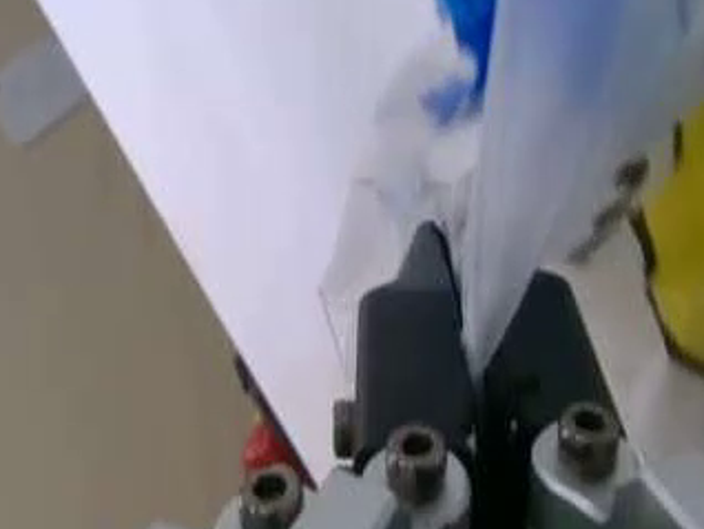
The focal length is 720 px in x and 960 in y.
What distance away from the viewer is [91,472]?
2.098 metres

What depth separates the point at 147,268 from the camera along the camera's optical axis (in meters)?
2.234

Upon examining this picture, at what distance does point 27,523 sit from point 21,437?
7.10 inches

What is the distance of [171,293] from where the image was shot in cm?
224.6

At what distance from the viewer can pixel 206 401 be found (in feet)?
7.301

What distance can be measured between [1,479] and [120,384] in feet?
1.202

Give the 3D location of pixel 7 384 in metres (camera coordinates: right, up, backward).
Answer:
(-0.974, -0.254, -2.067)

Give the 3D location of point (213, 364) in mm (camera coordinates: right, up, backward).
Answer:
(-425, -231, -2248)

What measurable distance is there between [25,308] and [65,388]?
208 millimetres

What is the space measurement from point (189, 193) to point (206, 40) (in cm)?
21.1

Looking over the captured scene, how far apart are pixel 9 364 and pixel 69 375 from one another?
16.2cm

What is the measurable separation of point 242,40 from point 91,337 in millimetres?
1694

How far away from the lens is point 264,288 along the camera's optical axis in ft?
2.686

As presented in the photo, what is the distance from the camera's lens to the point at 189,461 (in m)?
2.184

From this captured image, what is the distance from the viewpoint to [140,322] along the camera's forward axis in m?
2.205

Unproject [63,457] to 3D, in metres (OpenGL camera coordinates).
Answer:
(-0.824, -0.412, -2.083)

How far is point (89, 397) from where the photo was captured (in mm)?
2129

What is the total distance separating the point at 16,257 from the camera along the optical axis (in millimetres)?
2127
